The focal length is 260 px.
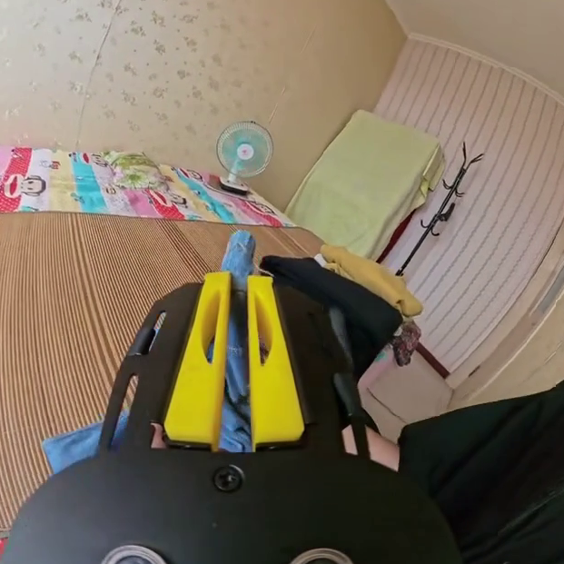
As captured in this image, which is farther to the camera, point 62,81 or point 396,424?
point 396,424

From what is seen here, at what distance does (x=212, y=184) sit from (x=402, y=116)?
6.615 ft

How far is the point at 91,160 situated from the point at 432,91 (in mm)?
2850

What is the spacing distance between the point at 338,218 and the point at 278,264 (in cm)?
162.6

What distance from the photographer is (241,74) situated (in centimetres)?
130.4

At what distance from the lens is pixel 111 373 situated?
1.070 feet

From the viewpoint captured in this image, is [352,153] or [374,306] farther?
[352,153]

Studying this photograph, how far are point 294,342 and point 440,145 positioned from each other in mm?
2664

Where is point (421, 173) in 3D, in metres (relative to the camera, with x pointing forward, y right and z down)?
(1.851, 1.161, -0.856)

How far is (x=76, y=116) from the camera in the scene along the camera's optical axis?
33.85 inches

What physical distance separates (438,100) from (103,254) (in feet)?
9.384

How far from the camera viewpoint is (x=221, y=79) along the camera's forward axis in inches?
49.14

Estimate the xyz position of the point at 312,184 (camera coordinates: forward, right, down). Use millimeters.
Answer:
(2227, 294, -865)

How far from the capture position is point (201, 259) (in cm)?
73.0

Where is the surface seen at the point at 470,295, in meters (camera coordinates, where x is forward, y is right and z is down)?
(1.967, 1.676, 0.118)

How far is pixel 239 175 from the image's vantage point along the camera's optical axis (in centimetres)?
151.6

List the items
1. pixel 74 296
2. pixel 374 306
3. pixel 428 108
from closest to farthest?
pixel 74 296
pixel 374 306
pixel 428 108

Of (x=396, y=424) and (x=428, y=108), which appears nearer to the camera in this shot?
(x=396, y=424)

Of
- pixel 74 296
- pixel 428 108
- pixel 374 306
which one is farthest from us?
pixel 428 108

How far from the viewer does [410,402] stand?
1.644 meters

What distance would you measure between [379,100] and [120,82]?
2.401 meters

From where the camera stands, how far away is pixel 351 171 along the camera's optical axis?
2.089m

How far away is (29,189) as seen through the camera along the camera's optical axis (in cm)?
55.4
